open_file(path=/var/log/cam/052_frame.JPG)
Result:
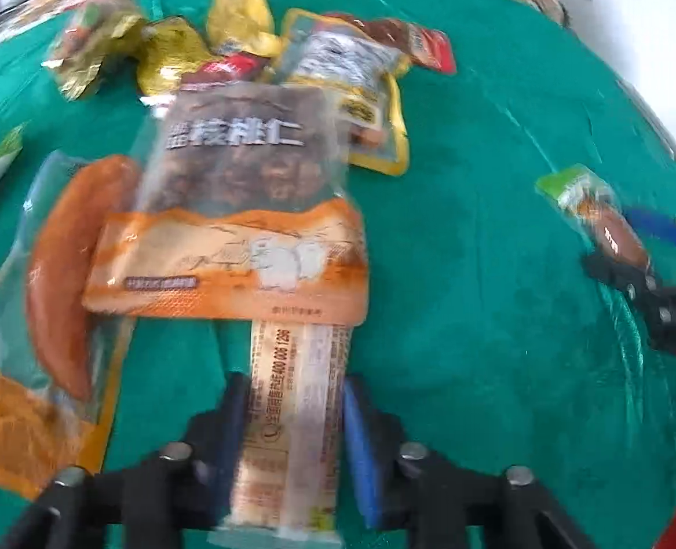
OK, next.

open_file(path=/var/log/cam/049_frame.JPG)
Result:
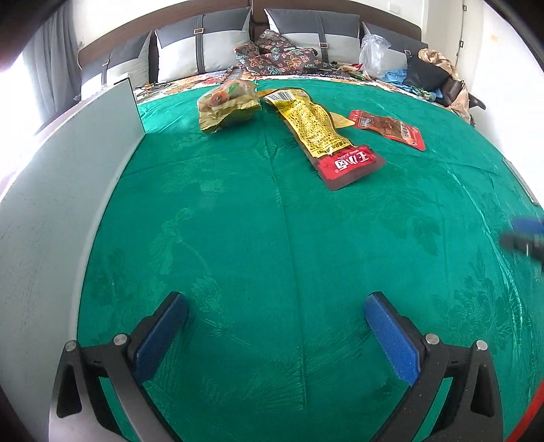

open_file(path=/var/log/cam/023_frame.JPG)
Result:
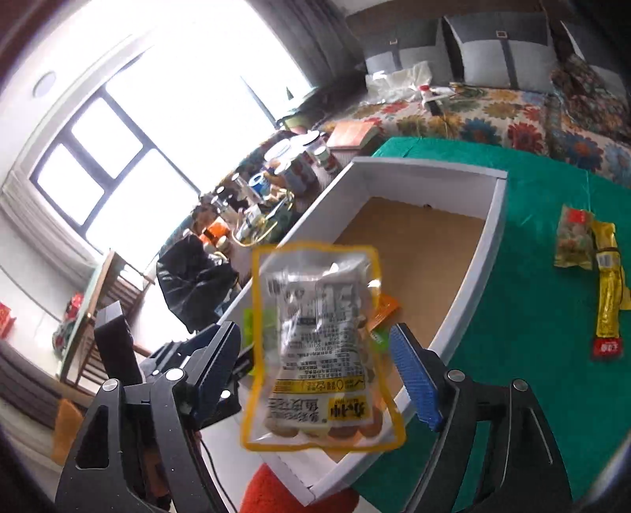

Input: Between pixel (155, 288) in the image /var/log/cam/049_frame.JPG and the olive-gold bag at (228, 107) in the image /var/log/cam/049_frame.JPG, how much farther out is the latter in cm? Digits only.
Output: 8.2
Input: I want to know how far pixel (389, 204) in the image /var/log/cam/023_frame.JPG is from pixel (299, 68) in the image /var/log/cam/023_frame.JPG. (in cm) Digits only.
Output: 150.2
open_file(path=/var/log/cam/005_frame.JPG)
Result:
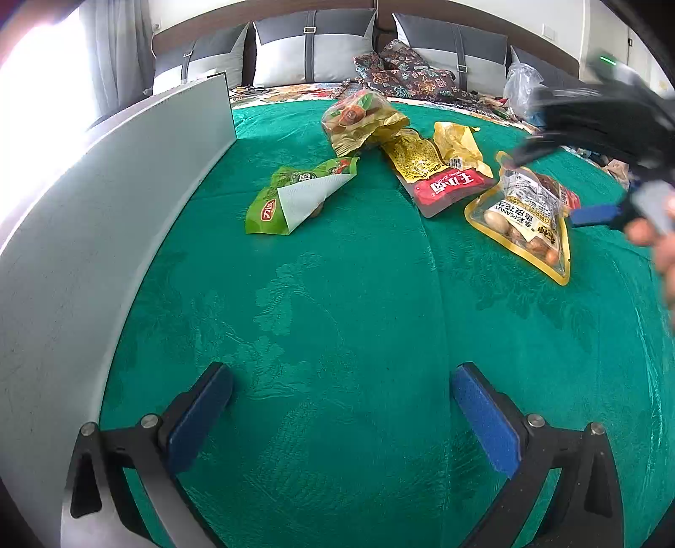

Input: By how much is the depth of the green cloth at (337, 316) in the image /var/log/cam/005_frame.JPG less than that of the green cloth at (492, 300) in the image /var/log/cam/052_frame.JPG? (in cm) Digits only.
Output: 2.9
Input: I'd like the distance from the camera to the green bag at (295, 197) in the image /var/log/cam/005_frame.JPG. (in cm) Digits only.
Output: 16.3
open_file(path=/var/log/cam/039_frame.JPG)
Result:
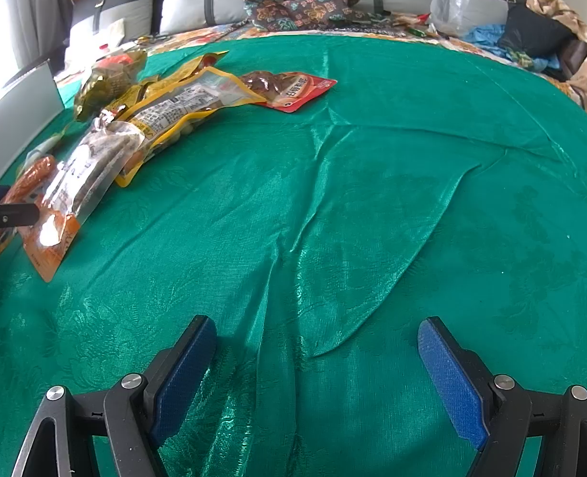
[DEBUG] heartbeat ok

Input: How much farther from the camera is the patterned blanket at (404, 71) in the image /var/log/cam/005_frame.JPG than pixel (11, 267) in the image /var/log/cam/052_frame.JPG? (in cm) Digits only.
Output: 55.5
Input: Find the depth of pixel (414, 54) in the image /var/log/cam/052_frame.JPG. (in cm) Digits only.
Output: 24.9
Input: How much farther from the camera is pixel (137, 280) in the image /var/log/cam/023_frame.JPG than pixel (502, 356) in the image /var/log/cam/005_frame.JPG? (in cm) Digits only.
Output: 238.0
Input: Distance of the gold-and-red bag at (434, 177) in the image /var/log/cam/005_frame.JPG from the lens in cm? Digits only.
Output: 17.9
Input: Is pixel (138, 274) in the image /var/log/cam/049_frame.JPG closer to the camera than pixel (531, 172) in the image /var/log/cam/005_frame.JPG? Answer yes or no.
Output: Yes.
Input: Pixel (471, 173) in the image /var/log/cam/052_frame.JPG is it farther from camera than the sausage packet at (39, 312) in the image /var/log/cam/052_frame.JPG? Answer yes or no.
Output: Yes.
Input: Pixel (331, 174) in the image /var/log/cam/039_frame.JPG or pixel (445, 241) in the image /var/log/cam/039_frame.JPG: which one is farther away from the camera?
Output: pixel (331, 174) in the image /var/log/cam/039_frame.JPG
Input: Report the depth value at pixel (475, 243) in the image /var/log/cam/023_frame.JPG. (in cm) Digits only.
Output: 32.8
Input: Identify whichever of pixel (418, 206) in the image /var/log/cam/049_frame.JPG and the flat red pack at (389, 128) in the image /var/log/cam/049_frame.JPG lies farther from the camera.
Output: flat red pack at (389, 128) in the image /var/log/cam/049_frame.JPG
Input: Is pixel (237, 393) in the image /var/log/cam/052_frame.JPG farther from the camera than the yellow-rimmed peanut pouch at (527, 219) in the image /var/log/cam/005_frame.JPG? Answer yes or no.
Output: No.
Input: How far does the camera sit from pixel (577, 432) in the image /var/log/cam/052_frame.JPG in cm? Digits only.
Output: 13.5
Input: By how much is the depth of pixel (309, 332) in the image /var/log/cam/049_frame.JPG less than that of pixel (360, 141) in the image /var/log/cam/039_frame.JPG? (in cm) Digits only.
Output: 10.3
